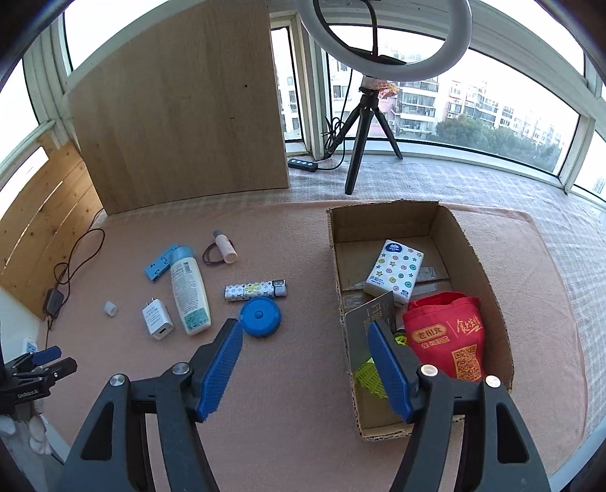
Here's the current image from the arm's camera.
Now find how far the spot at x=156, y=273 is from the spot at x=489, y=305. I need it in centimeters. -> I'd say 46.4 centimeters.
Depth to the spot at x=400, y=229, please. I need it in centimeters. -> It's 30.9 centimeters away.
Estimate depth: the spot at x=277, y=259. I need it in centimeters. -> About 32.7 centimeters from the camera.
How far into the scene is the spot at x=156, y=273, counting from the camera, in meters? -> Its depth is about 0.328 meters.
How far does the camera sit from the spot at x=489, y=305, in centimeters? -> It's 19.1 centimeters away.
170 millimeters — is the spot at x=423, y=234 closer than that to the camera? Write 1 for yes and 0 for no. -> 0
